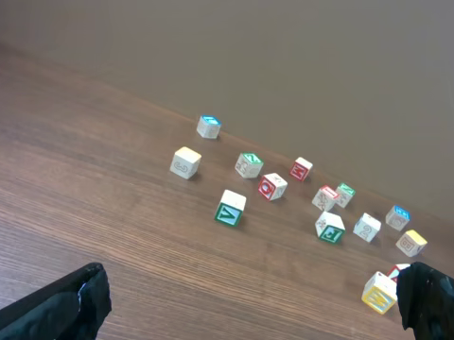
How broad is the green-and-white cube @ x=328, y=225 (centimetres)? 4.1 centimeters
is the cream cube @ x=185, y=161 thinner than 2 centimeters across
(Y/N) N
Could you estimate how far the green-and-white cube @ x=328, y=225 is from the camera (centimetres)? 43.4 centimeters
